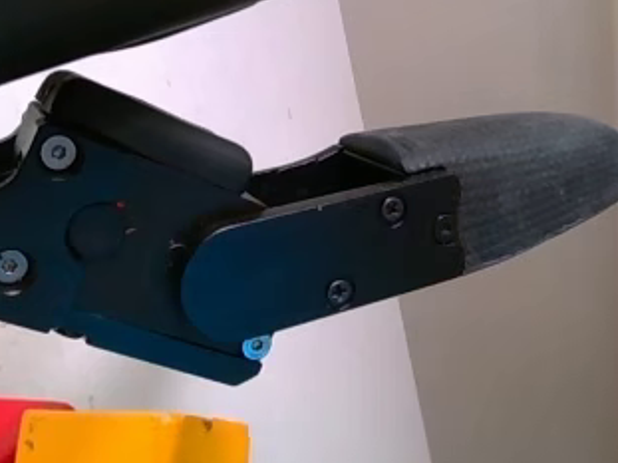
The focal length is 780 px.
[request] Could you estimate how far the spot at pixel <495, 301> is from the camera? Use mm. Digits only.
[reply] 740
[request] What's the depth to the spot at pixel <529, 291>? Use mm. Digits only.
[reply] 725
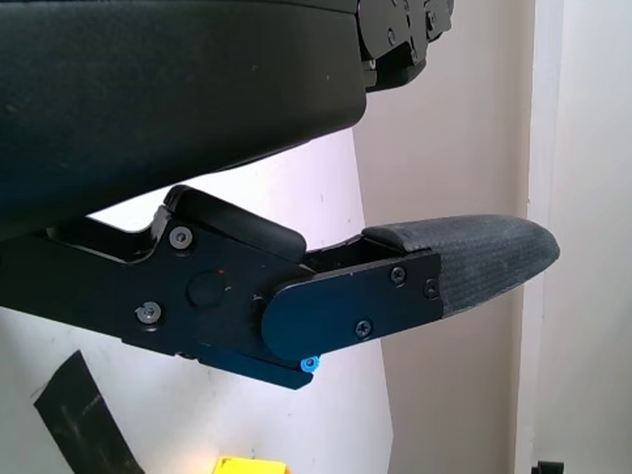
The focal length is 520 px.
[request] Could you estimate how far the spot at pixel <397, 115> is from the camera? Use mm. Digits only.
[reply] 626
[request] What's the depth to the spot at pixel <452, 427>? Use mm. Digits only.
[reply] 875
